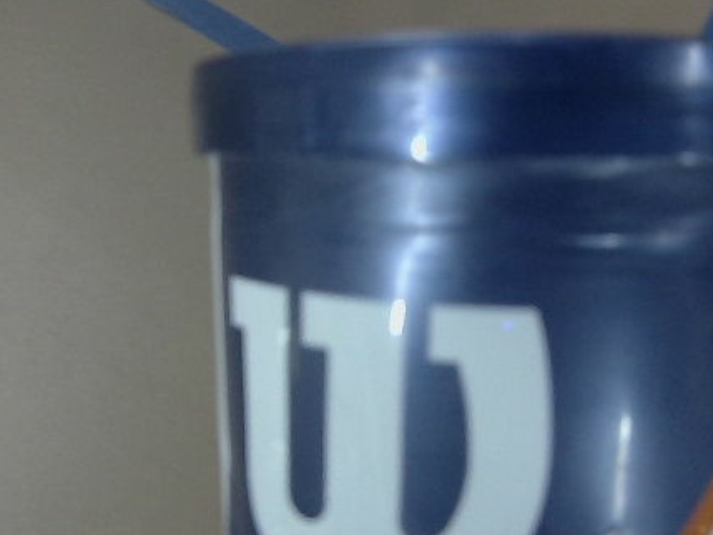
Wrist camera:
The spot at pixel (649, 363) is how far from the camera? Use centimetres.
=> It's roughly 13.2 centimetres from the lens.
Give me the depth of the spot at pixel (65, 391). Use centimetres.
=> Roughly 25.2 centimetres.
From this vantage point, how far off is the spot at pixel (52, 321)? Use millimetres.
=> Approximately 252 millimetres.
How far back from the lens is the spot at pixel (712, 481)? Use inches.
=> About 6.5 inches.
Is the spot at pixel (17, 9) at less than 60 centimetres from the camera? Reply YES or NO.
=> YES
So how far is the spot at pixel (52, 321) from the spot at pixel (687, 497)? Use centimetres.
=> Straight line: 19.4 centimetres.
